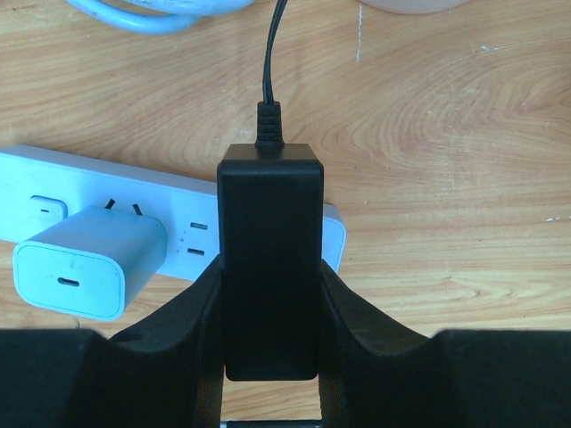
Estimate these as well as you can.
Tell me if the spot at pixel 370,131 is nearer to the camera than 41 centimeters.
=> yes
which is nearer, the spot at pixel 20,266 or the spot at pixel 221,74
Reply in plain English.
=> That's the spot at pixel 20,266.
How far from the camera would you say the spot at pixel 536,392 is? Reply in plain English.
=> 3.1 centimeters, roughly.
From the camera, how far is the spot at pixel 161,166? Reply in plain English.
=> 19.3 centimeters, roughly.
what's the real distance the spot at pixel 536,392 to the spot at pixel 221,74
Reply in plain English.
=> 17.4 centimeters
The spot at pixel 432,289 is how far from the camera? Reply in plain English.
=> Somewhere near 20.2 centimeters.
